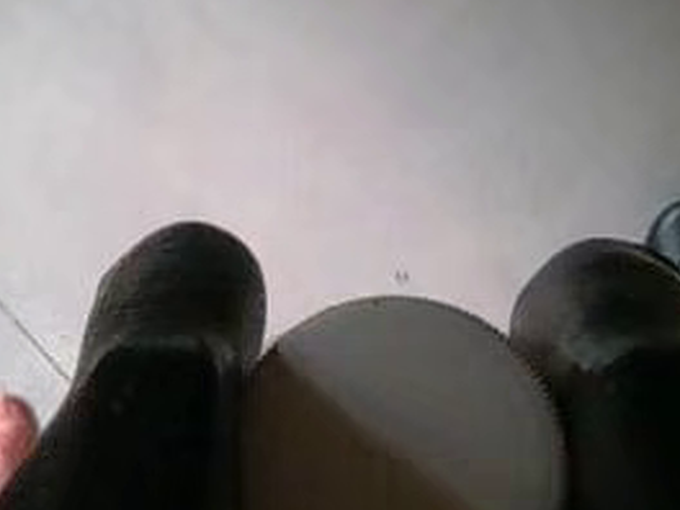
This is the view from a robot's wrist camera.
closer to viewer the grey ribbed lid located at (403, 472) vs pixel (155, 14) - the grey ribbed lid located at (403, 472)
pixel (428, 160) depth - 643mm
distance between pixel (585, 29) and the grey ribbed lid located at (403, 472) - 563mm
range pixel (338, 73) to pixel (539, 217) - 152mm
pixel (307, 91) depth from viewpoint - 652mm
pixel (338, 73) camera range - 645mm
lens-to-pixel (539, 217) distance - 634mm
